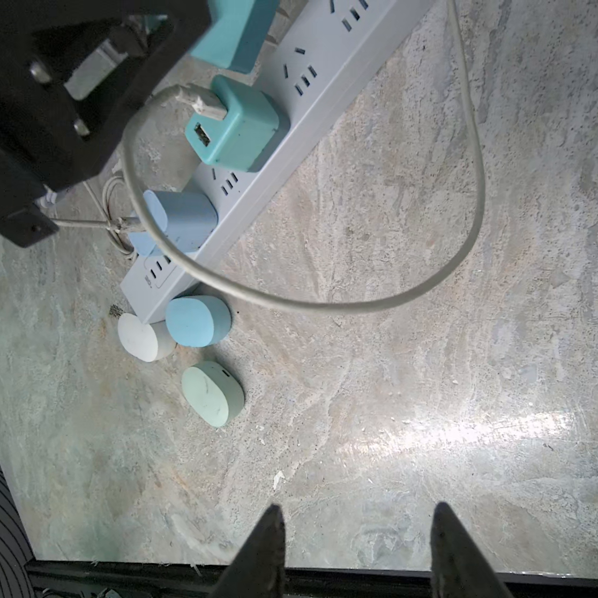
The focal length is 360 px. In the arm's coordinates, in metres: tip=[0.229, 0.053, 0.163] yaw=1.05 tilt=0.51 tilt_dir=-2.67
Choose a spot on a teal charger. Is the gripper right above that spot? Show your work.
Teal charger: at (234, 143)
Where the gripper would land: (457, 354)
Offset right in the picture ~ -0.123 m
Offset up in the picture ~ 0.120 m
Picture right, in the arm's axes = (cos(yaw), sin(yaw)) = (cos(1.05), sin(1.05)) = (0.498, 0.867)
Picture up, in the arm's axes = (-sin(yaw), cos(yaw)) = (-0.867, 0.498)
Move = offset right * picture right + offset up * picture up = -0.123 * (0.498, 0.867) + 0.120 * (-0.867, 0.498) = (-0.165, -0.047) m
Target = tip + move = (0.229, 0.053) + (-0.165, -0.047) = (0.064, 0.006) m
Length of the move = sqrt((-0.165)**2 + (-0.047)**2) = 0.172 m
Lined up (within 0.02 m)? 0.172 >= 0.02, so no
